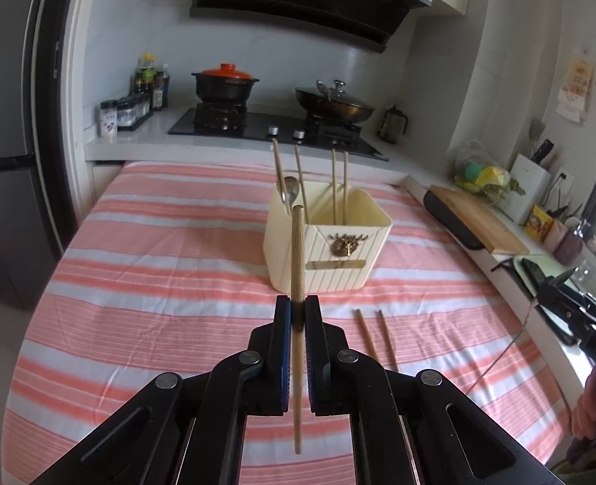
### Please tell me the depth of point (x=405, y=77) as seen from the camera. In cm, please. Tell me briefly.
Roughly 112.5 cm from the viewpoint.

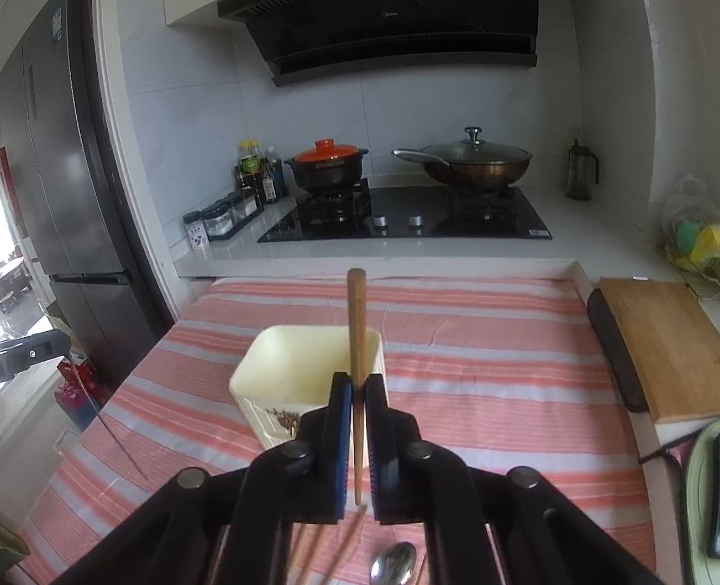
### Please tell me the depth of point (x=565, y=492) as seen from the camera. In cm, please. Tell me briefly.
Roughly 29.1 cm from the viewpoint.

